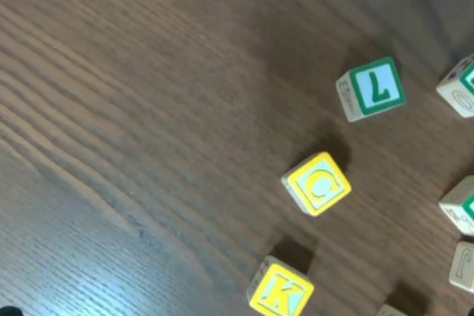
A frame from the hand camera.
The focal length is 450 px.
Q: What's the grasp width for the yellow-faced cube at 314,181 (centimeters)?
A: 3 centimeters.
